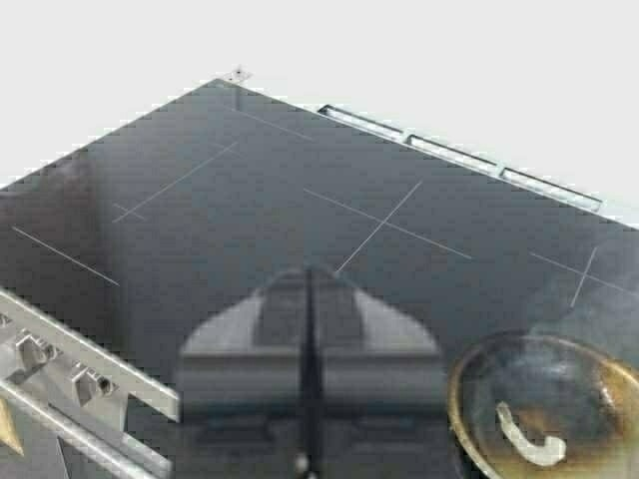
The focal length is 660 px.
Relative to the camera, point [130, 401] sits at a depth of 616 mm.
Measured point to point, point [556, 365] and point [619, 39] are 386 mm apart.
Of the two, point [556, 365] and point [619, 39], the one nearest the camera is point [556, 365].
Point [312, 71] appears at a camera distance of 954 mm.
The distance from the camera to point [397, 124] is 936 mm.
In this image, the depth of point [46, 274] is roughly 656 mm.
